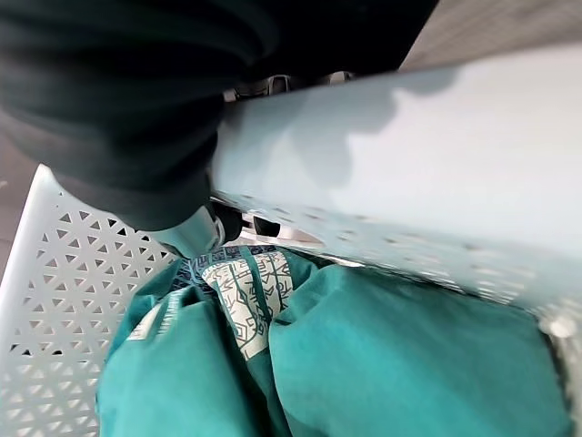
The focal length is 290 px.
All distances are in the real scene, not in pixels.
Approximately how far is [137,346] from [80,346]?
0.250ft

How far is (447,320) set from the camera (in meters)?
0.116

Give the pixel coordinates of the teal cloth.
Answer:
(364,364)

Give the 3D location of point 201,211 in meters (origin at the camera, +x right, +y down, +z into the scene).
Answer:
(-0.021, -0.006, 0.079)

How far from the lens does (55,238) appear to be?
0.170 m

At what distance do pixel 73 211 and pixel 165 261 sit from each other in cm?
6.5

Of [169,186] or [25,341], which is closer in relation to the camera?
[169,186]

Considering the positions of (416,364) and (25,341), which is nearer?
(416,364)

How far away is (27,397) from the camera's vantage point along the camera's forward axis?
0.173m

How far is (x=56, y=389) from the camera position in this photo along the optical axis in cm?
18.2

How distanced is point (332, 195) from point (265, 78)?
43 mm

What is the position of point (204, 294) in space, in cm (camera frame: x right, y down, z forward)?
(-4.0, 3.4, 15.7)

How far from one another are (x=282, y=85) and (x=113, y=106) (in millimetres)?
56

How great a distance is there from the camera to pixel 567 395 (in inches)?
3.95

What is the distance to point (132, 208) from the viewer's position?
6.8 centimetres

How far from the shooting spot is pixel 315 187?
63 mm

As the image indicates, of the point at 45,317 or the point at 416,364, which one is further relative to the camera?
the point at 45,317

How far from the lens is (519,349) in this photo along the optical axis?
0.109 metres
